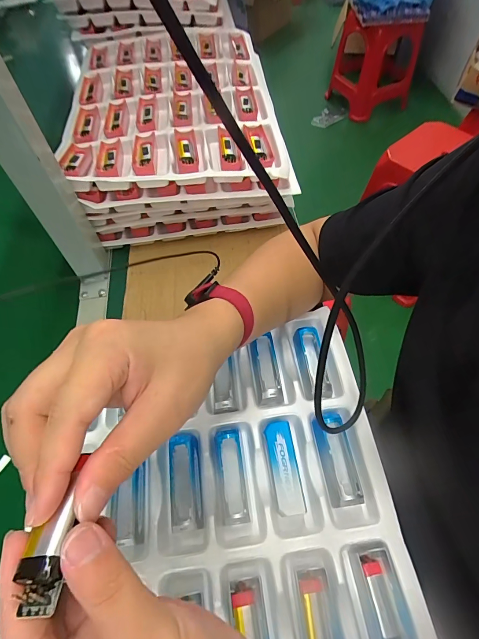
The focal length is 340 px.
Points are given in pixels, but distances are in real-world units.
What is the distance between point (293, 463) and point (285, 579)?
0.285 ft

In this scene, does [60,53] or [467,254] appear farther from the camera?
[60,53]

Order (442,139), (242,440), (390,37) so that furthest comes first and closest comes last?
(390,37) → (442,139) → (242,440)

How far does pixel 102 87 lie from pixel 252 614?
78.6 centimetres

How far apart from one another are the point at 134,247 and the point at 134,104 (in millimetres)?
240

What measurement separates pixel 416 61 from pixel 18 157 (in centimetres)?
261.5

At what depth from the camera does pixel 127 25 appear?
67.7 centimetres

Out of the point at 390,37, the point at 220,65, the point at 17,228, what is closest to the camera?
the point at 220,65

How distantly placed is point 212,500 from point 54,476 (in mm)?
197

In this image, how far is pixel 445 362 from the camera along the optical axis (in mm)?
272

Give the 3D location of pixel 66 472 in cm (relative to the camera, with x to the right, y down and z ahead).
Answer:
(-7.7, 6.8, 15.3)

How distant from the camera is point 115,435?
0.174 metres

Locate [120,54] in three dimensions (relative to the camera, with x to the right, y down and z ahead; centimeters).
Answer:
(-22.5, -50.1, 65.0)

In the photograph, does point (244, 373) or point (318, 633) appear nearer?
point (318, 633)

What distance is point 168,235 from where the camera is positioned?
0.516 m

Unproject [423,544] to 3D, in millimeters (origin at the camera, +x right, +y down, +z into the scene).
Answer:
(167, 204, 311)

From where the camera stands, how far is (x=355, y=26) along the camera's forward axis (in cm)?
215.6

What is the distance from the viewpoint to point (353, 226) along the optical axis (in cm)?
33.9

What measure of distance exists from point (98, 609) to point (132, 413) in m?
0.080

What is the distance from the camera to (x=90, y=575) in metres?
0.145

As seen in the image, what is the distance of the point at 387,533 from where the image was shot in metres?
0.287

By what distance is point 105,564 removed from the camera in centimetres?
14.9

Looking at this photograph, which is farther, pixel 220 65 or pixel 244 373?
pixel 220 65
